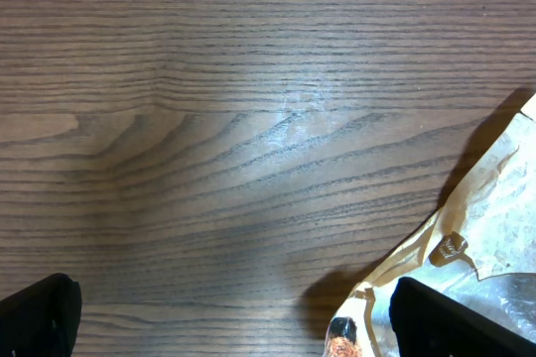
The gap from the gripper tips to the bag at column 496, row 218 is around 7.7 in.
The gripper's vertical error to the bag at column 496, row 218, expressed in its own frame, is 1.4 in down.
